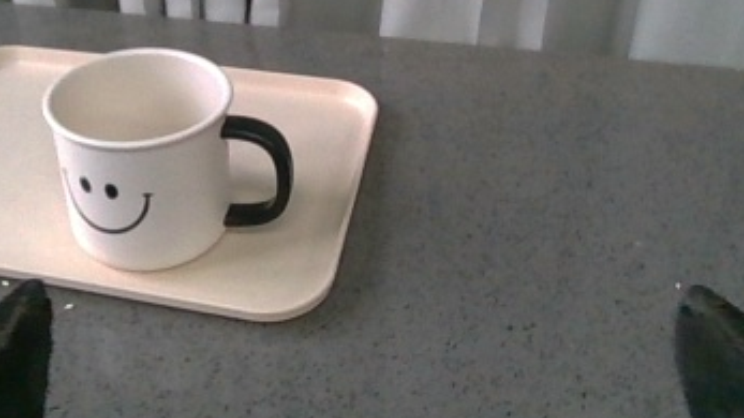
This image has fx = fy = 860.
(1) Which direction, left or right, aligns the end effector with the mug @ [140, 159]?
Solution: left
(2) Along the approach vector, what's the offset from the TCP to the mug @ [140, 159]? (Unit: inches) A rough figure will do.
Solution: approximately 10 in
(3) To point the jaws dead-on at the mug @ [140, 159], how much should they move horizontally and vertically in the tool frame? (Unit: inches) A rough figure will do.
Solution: 3 in left; 6 in down
